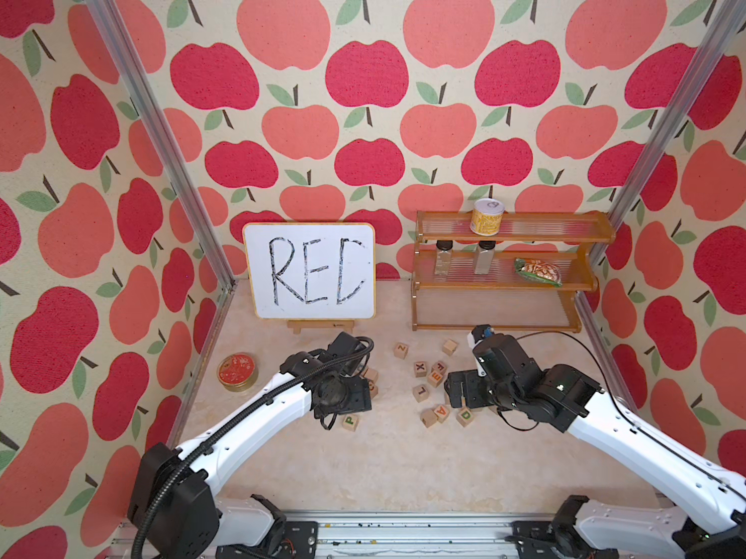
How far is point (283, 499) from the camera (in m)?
0.813
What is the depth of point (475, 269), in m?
1.024
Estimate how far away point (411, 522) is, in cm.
78.9
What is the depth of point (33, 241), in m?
0.568
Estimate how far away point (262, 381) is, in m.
0.984
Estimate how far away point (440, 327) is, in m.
1.086
